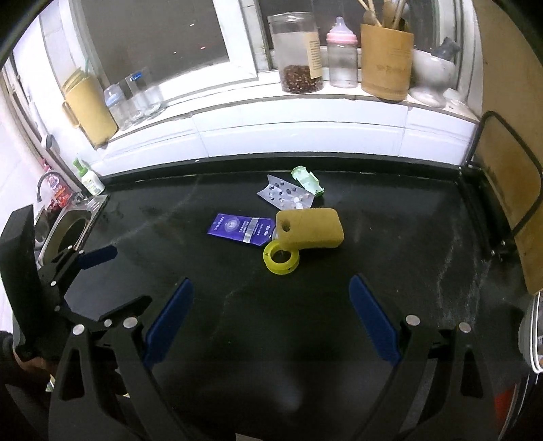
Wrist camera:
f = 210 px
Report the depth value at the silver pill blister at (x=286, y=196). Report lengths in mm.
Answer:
About 408 millimetres
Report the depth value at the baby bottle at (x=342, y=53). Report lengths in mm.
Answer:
About 269 millimetres
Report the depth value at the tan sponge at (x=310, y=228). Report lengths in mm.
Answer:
About 314 millimetres
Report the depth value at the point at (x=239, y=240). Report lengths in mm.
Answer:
About 359 millimetres
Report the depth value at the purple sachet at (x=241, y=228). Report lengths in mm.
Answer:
About 368 millimetres
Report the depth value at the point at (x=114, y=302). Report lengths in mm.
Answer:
About 325 millimetres
